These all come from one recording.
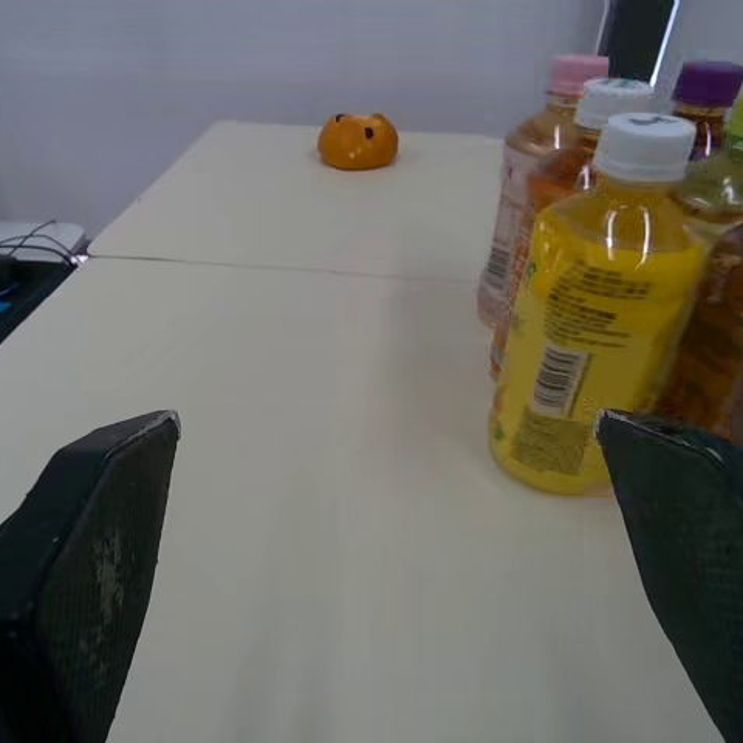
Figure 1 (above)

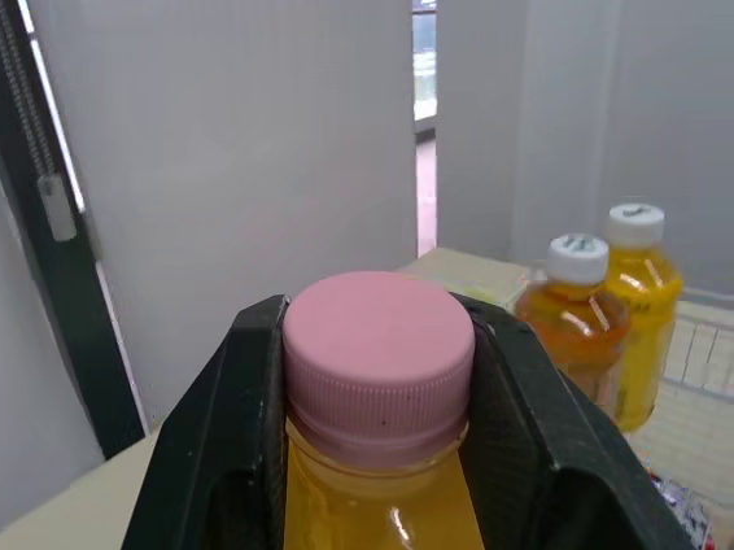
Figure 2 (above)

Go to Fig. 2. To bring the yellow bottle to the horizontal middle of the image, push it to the left.
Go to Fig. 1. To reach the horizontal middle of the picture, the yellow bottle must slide left.
